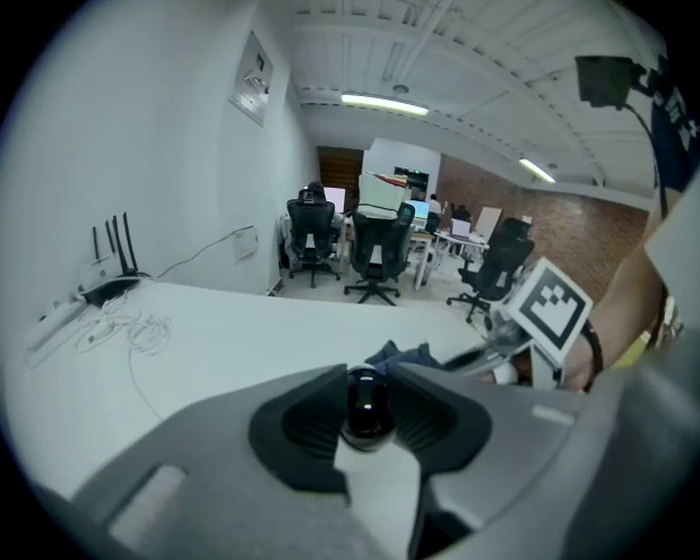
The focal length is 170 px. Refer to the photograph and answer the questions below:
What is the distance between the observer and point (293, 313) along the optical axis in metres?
0.349

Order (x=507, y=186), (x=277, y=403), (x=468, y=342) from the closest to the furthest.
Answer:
(x=277, y=403) < (x=468, y=342) < (x=507, y=186)

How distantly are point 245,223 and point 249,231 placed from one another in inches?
2.39

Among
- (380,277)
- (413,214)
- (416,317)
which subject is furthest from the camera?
(380,277)

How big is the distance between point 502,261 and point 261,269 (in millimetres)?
2127

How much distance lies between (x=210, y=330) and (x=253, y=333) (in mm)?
87

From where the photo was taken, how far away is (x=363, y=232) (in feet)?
4.550

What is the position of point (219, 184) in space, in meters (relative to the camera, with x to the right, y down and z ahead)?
(-0.717, -0.519, 0.746)

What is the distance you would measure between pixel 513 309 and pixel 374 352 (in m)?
0.221

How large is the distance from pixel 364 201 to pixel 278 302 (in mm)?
1010

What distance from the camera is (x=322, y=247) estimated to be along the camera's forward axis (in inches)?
75.98

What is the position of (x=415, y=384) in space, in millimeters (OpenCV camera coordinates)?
(30, 49, 69)

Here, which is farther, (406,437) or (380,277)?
(380,277)

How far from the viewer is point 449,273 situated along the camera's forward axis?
8.429 ft

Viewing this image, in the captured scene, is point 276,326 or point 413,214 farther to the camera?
point 413,214

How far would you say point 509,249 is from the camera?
1.146m

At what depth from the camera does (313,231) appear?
71.82 inches

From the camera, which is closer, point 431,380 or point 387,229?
point 431,380

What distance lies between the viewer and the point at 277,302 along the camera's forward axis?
1.240 ft

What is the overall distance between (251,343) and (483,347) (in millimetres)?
332

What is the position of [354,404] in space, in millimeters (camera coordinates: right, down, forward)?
(2, 88, 104)

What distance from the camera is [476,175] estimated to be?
3224 millimetres

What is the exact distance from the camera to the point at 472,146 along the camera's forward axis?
8.076 feet
